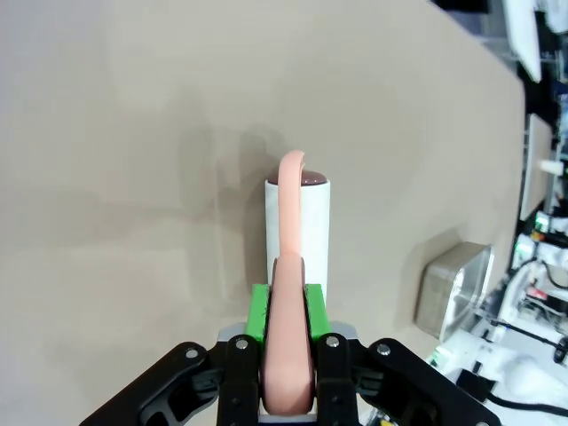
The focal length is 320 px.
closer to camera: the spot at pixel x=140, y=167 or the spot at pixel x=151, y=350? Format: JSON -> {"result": "spot at pixel x=140, y=167"}
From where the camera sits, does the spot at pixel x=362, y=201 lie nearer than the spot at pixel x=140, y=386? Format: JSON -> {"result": false}
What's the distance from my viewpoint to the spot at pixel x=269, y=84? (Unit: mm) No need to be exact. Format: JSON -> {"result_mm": 215}
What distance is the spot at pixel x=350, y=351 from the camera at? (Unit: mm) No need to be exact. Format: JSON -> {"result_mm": 107}
